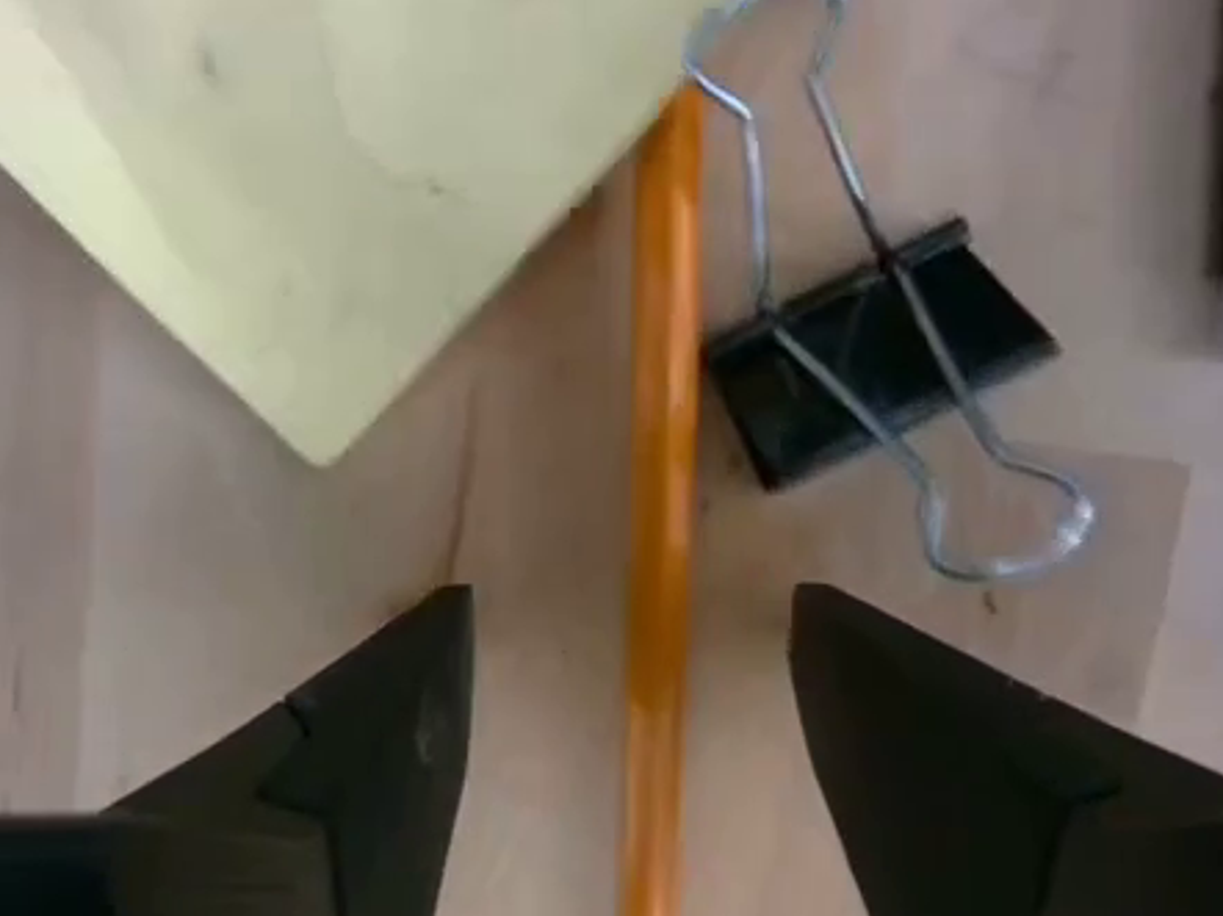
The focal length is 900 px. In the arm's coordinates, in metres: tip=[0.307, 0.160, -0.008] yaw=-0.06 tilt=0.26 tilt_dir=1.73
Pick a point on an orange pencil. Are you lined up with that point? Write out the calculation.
Orange pencil: pixel (651, 485)
Going straight down, the gripper lands at: (652, 631)
Error right in the image ≈ 0.000 m
Error up in the image ≈ 0.018 m
Image right, in the arm's axes = (cos(yaw), sin(yaw)) = (cos(-0.06), sin(-0.06)) = (0.998, -0.060)
Image up, in the arm's axes = (-sin(yaw), cos(yaw)) = (0.060, 0.998)
Move = error right × image right + error up × image up = 0.000 × (0.998, -0.060) + 0.018 × (0.060, 0.998) = (0.001, 0.018) m
Goal = tip + move = (0.307, 0.160) + (0.001, 0.018) = (0.308, 0.178) m
Distance to move = √(0.001² + 0.018²) = 0.018 m
Lined up (within 0.02 m)? 0.018 < 0.02, so yes
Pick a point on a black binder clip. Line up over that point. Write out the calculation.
Black binder clip: pixel (875, 347)
Going straight down, the gripper lands at: (652, 631)
Error right in the image ≈ 0.025 m
Error up in the image ≈ 0.034 m
Image right, in the arm's axes = (cos(yaw), sin(yaw)) = (cos(-0.06), sin(-0.06)) = (0.998, -0.060)
Image up, in the arm's axes = (-sin(yaw), cos(yaw)) = (0.060, 0.998)
Move = error right × image right + error up × image up = 0.025 × (0.998, -0.060) + 0.034 × (0.060, 0.998) = (0.027, 0.032) m
Goal = tip + move = (0.307, 0.160) + (0.027, 0.032) = (0.334, 0.192) m
Distance to move = √(0.027² + 0.032²) = 0.042 m
Already lined up (within 0.02 m)? 0.042 ≥ 0.02, so no
